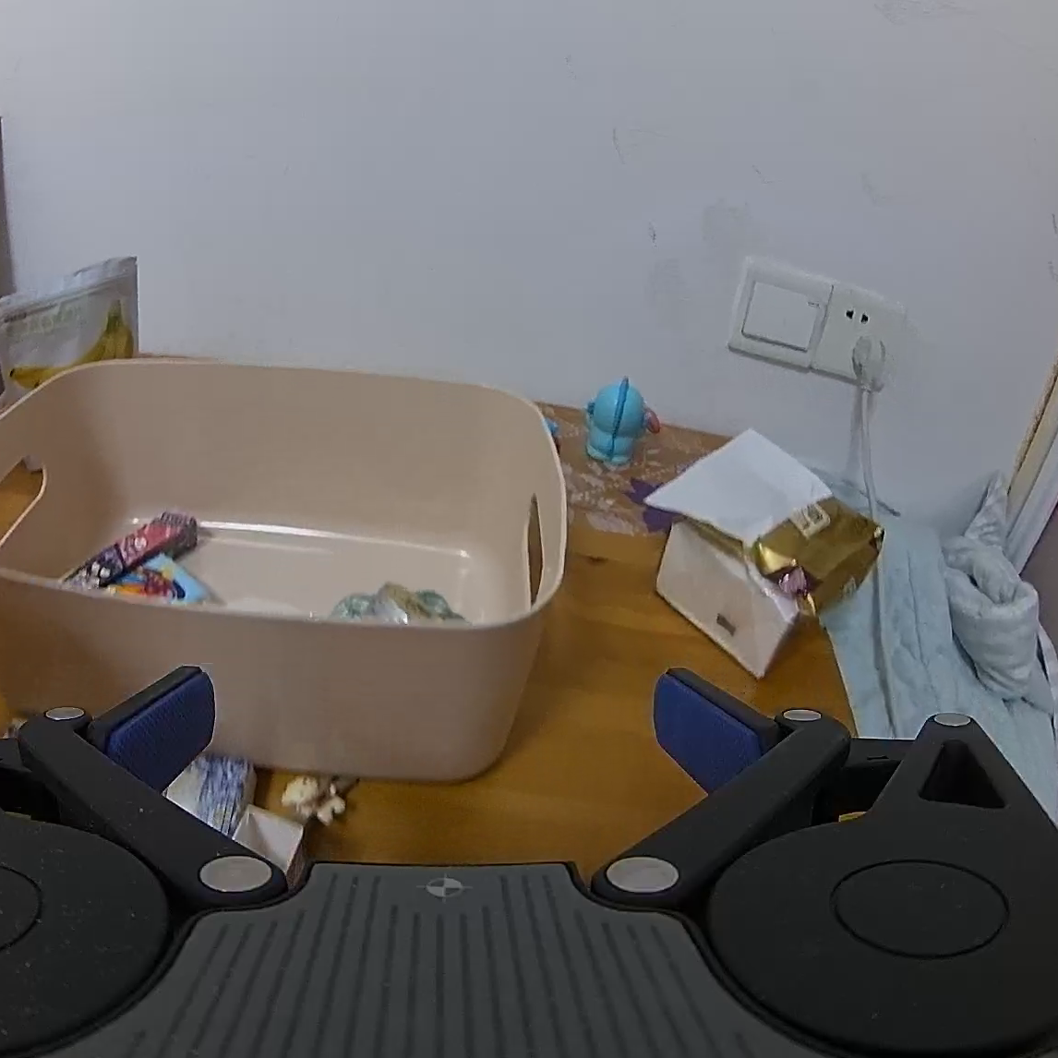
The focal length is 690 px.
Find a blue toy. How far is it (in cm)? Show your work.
Location: (621, 417)
Opposite edges: (591, 401), (636, 442)
Span in pixels = √((636 - 591)² + (442 - 401)²) = 61 px
Actual span ≈ 5.1 cm
Distance = focal length · actual span / span in pixels = 690 · 5.1 / 61 = 57.7 cm
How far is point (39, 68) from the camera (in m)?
0.52
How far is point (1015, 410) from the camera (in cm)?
54.8
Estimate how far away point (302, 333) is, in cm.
65.6
